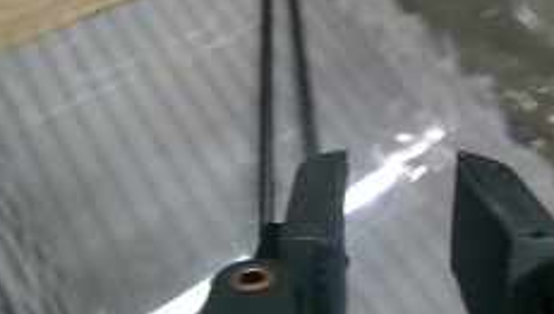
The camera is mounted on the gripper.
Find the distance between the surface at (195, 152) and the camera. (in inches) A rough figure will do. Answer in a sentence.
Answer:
In this image, the depth of the surface at (195, 152) is roughly 8 inches.
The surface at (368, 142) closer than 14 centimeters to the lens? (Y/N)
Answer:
N
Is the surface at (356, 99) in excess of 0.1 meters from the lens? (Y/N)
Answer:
Y
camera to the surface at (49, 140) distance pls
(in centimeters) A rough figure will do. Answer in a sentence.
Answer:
The range from the camera to the surface at (49, 140) is 22 centimeters.
